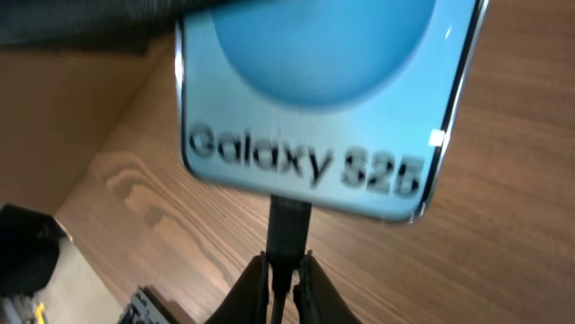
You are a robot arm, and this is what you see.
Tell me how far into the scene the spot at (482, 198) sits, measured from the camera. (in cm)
Depth: 36.7cm.
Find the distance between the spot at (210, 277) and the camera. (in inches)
It's roughly 19.0in from the lens.
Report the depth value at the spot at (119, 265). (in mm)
Approximately 574mm.
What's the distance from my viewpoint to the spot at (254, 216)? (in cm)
I'd estimate 49.1cm.
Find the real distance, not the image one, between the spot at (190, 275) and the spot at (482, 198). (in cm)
45.7cm or so.
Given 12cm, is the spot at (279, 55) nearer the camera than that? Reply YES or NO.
YES
